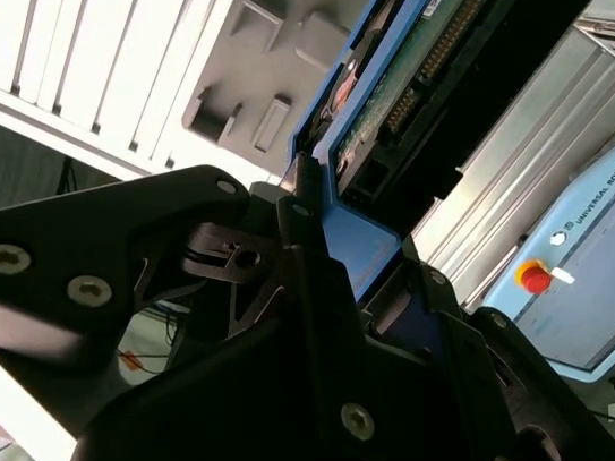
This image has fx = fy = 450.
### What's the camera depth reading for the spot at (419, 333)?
Approximately 4.2 inches

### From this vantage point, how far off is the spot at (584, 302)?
Approximately 20.9 inches

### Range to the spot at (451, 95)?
Approximately 4.7 inches

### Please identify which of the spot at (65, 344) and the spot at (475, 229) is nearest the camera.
The spot at (65, 344)

